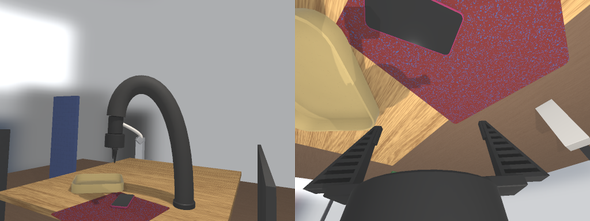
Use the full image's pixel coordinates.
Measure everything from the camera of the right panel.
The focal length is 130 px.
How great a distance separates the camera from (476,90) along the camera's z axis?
12.13 inches

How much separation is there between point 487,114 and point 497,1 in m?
1.651

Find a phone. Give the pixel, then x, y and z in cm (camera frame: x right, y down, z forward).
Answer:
[415,22], at (-4.2, -13.7, 20.2)

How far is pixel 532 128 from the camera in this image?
2002 mm

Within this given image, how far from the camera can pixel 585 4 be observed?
0.661 ft

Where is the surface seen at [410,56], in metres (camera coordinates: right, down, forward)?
(-0.060, -0.102, 0.247)

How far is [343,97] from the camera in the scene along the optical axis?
0.997ft

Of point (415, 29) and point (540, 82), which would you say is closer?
point (415, 29)

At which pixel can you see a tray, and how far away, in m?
[328, 79], 0.270 m

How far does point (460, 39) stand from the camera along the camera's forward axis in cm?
23.0

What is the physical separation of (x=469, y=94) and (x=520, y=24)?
157 mm

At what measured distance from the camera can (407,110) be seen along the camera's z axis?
1.136ft

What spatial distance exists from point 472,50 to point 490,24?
0.154 ft

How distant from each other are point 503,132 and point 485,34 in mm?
2081

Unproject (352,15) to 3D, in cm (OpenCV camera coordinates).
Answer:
(-13.7, -14.6, 19.9)

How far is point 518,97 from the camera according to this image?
5.108 feet

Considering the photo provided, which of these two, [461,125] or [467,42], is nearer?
[467,42]

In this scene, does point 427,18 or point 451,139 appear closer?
point 427,18

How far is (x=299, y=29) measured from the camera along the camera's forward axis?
20.6 cm
